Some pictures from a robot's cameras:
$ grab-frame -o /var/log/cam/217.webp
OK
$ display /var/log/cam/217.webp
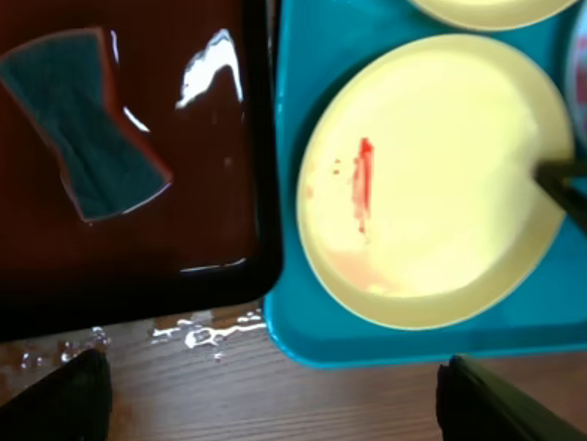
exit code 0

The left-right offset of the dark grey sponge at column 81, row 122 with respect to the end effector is 0.096 m left.
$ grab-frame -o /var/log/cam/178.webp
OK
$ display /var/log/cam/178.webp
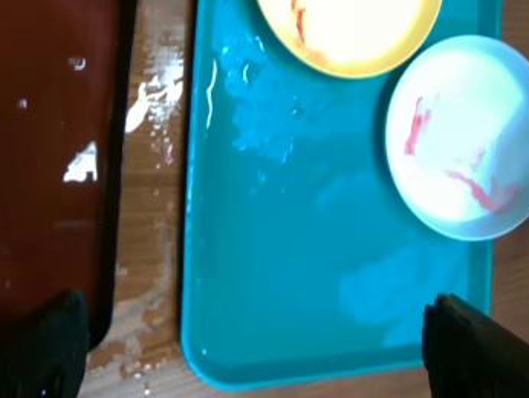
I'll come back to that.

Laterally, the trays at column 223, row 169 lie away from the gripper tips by 0.028 m left.
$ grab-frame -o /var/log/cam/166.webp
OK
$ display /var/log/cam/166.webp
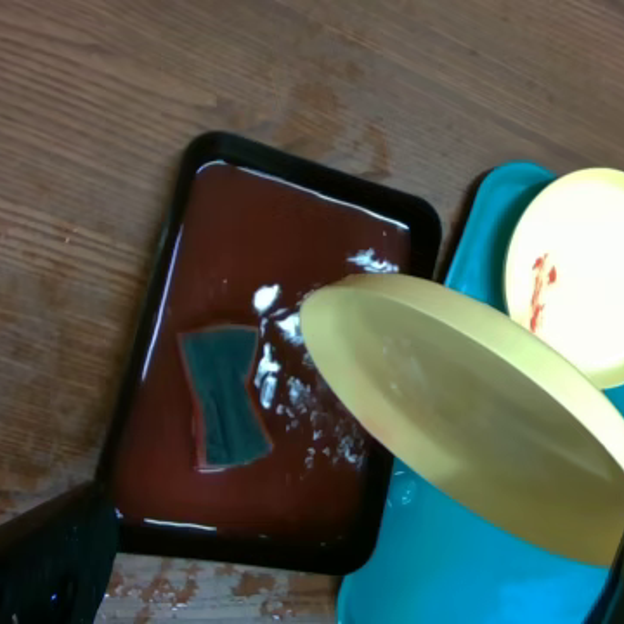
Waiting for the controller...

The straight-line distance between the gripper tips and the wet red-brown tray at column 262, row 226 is 0.335 m.
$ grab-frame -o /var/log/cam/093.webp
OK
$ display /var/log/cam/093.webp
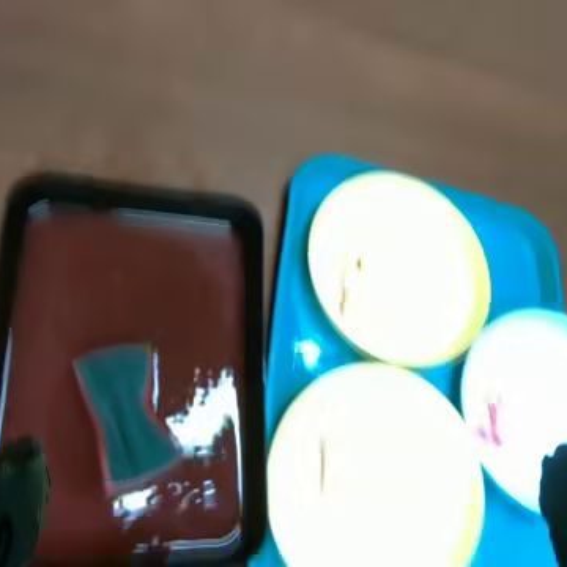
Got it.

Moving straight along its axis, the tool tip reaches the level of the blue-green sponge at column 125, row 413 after 0.217 m.
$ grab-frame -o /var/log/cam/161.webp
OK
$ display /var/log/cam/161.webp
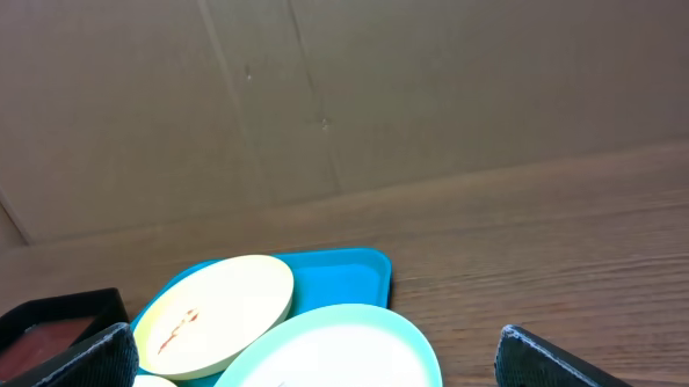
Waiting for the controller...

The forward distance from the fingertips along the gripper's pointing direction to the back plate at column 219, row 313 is 0.264 m.
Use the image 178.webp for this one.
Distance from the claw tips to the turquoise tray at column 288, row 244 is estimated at 0.324 m.
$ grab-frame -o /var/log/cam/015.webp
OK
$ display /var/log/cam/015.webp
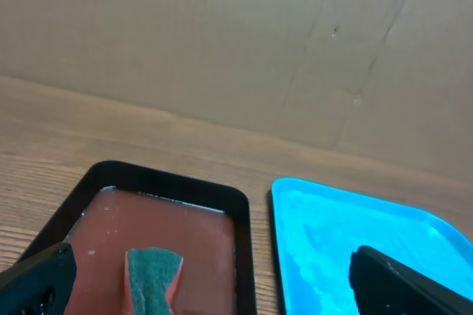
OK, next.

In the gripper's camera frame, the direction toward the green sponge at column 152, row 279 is down.
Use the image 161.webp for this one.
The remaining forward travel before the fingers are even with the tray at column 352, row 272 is 0.285 m.
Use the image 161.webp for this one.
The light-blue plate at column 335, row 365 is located 0.234 m from the end effector's fingertips.
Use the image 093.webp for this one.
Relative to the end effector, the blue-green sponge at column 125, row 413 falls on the left.
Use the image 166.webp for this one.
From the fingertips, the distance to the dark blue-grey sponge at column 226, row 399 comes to 0.316 m.
